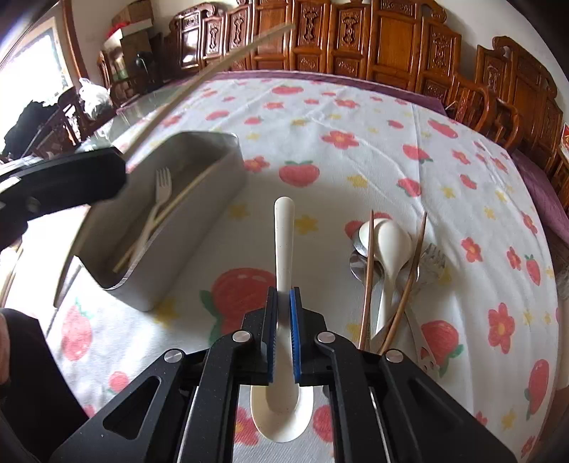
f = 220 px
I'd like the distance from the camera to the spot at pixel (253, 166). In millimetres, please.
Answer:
272 mm or so.
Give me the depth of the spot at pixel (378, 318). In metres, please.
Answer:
0.156 m, roughly.
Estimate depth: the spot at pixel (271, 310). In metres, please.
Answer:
About 0.098 m.
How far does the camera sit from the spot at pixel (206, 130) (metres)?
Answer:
Approximately 0.351 m.
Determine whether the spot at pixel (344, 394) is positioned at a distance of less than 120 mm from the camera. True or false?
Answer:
true
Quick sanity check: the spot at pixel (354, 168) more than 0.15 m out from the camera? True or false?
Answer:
true
